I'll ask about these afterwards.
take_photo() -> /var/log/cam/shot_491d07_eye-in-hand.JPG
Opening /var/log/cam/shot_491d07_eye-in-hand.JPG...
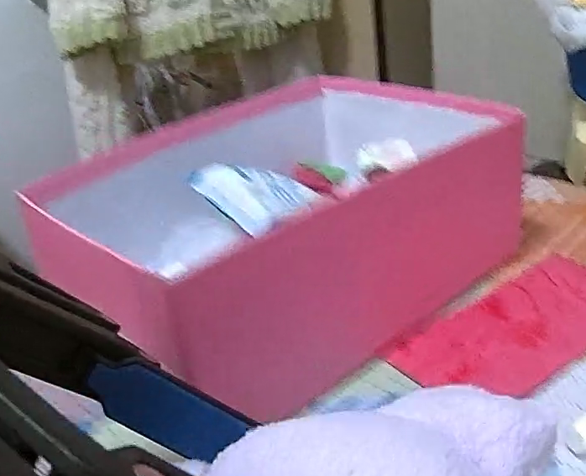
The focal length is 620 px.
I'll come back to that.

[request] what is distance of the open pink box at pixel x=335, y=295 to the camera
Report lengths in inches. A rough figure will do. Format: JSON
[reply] {"answer_in": 13}
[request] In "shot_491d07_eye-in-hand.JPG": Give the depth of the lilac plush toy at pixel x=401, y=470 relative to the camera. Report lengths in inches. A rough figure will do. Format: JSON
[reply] {"answer_in": 5}
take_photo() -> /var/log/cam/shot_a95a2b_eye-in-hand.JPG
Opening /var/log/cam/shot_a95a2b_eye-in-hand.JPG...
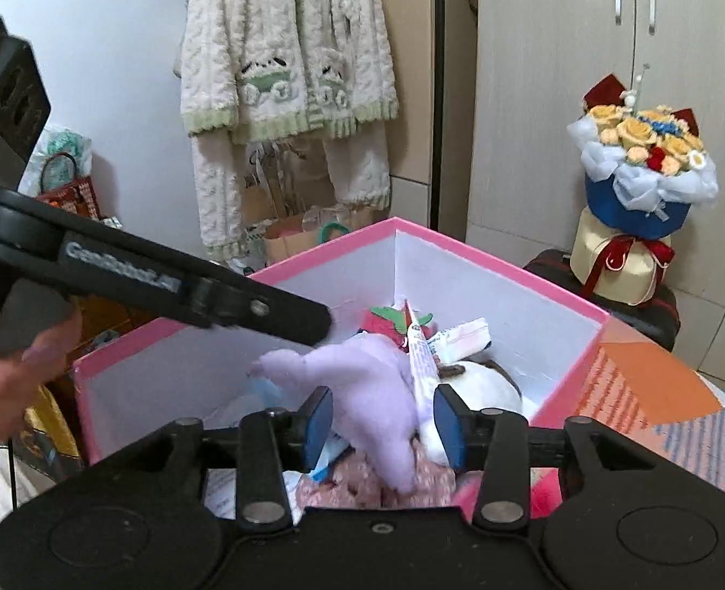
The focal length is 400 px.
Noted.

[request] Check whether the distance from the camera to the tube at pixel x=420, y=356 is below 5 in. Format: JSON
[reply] {"answer": false}
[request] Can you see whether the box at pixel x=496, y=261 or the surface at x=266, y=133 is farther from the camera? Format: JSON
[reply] {"answer": "surface at x=266, y=133"}
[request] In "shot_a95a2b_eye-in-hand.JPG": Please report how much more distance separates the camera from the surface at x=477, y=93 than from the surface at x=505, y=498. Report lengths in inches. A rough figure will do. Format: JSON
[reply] {"answer_in": 30}
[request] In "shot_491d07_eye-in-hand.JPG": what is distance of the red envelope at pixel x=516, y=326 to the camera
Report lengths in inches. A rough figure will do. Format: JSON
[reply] {"answer_in": 14}
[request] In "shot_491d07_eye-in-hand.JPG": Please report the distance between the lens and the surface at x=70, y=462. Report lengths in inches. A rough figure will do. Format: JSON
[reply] {"answer_in": 3}
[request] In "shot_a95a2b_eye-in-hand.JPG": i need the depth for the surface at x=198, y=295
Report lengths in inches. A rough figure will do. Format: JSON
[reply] {"answer_in": 5}
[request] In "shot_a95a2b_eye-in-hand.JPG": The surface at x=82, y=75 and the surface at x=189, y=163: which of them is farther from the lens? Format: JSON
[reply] {"answer": "surface at x=189, y=163"}
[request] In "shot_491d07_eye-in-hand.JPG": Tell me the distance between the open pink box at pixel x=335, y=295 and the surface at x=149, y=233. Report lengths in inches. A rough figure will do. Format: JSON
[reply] {"answer_in": 8}
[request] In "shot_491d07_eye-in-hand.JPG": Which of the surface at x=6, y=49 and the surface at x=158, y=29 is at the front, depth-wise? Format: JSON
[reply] {"answer": "surface at x=158, y=29"}
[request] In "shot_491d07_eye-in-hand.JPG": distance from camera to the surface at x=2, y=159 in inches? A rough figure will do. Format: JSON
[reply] {"answer_in": 60}
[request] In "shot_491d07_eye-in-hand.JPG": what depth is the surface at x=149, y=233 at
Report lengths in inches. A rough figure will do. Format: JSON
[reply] {"answer_in": 18}
